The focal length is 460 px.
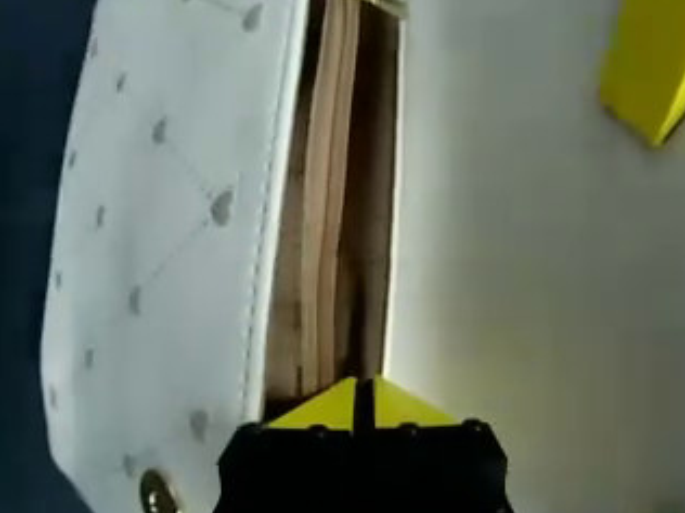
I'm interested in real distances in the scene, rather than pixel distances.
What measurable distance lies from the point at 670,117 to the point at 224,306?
105 mm

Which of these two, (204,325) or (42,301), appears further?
(42,301)

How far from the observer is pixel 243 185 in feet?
0.320

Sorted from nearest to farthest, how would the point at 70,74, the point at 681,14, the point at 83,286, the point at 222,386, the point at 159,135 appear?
1. the point at 681,14
2. the point at 222,386
3. the point at 159,135
4. the point at 83,286
5. the point at 70,74

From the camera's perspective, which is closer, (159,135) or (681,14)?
(681,14)

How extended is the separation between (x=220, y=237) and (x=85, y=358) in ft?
0.261

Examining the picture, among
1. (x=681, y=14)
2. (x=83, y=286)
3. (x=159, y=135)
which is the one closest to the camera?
(x=681, y=14)

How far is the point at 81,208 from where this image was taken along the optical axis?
14.7cm

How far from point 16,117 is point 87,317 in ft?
0.298

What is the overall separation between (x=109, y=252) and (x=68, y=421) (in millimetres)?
72

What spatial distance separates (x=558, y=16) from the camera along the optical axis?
10.2 cm

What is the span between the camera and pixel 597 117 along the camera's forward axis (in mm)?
96

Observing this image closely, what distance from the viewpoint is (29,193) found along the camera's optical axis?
0.509 ft

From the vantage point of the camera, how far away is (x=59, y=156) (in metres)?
0.164

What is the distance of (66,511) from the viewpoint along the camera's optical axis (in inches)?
6.23

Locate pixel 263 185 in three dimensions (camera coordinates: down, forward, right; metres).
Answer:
(-0.015, 0.095, -0.017)

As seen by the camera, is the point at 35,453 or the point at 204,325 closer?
the point at 204,325

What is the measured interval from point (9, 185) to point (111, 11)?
0.081 metres

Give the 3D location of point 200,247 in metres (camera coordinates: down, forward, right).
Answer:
(-0.002, 0.104, -0.033)

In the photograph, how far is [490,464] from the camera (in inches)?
2.77

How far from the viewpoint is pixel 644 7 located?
2.62 inches

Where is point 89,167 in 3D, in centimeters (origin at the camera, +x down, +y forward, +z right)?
(-3.0, 14.6, -9.2)

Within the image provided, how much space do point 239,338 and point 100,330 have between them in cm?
6.5
